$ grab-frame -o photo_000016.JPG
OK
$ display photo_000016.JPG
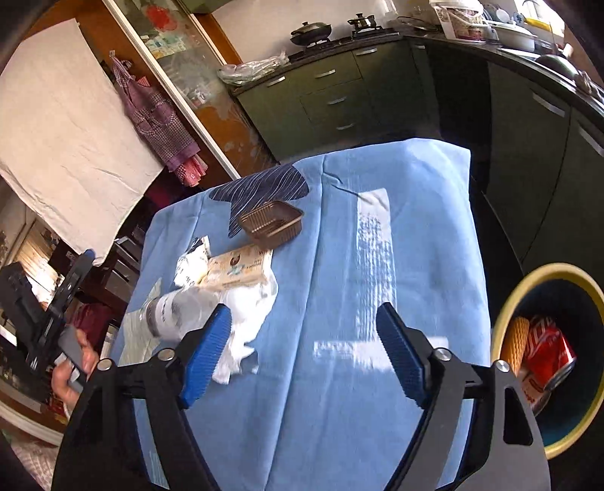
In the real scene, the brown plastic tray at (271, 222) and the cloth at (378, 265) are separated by 137 mm, point to point.
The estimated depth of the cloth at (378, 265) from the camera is 218 mm.
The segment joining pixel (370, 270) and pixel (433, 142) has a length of 230 mm.
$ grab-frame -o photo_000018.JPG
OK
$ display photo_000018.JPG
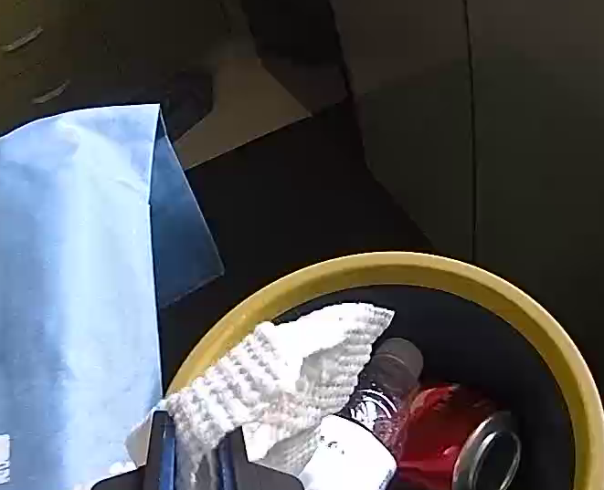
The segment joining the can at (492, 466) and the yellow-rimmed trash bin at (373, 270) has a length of 133 mm.
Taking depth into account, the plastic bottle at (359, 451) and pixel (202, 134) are 1449 mm apart.
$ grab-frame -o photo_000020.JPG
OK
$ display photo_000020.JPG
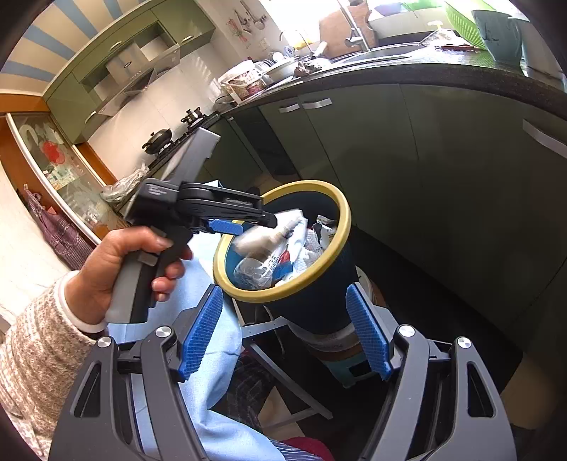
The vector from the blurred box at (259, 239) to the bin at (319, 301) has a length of 126 mm.
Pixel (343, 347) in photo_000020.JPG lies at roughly 428 mm from the camera.
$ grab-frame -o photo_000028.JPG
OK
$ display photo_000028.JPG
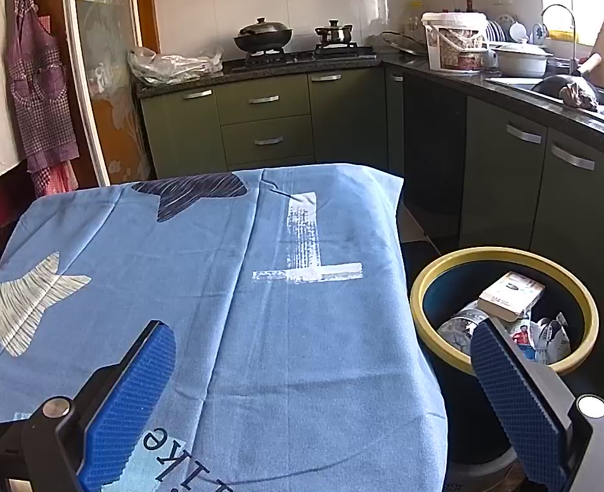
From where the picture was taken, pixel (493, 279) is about 488 mm away.
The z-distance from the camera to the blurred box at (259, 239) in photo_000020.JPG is 311 mm.
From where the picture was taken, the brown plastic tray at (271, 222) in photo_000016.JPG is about 283 mm away.
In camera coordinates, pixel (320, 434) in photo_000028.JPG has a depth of 248 mm.
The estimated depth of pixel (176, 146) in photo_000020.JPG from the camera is 1621 mm.
